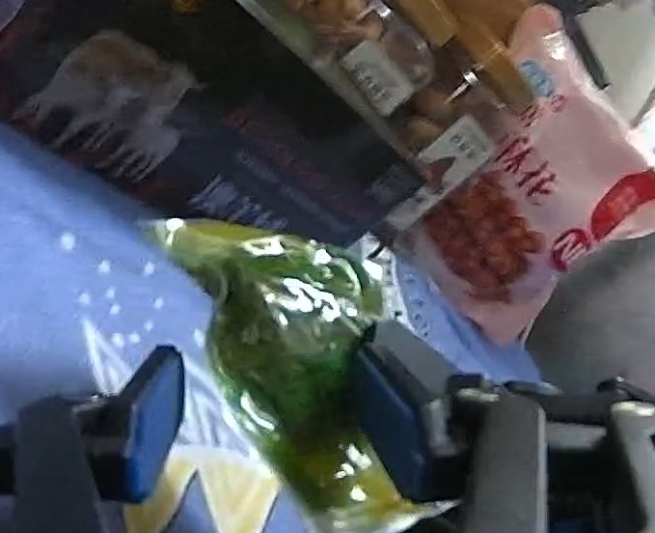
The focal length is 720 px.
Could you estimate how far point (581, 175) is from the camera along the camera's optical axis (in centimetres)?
59.0

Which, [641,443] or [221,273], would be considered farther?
[221,273]

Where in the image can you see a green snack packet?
(288, 349)

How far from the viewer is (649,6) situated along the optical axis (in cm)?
63.8

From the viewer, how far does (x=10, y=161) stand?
0.204m

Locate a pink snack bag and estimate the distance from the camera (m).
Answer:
(544,199), 0.587 m

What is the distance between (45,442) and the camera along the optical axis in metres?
0.086

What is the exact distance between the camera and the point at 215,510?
0.634 feet

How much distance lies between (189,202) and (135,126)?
47 mm

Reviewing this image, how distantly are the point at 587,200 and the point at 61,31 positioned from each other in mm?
503

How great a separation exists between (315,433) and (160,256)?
4.74 inches

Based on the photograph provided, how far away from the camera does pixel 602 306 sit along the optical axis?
787 millimetres

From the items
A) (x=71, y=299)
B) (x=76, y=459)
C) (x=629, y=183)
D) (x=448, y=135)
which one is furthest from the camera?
(x=629, y=183)

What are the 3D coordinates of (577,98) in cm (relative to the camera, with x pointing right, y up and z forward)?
(21.1, 13.7, 56.6)

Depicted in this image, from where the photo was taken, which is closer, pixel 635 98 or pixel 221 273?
pixel 221 273

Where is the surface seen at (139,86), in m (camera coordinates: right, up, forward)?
(-0.063, 0.060, 0.231)

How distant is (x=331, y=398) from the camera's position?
0.150 metres

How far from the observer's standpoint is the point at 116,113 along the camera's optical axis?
23.5 centimetres

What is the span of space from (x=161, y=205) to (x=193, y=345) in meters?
0.069
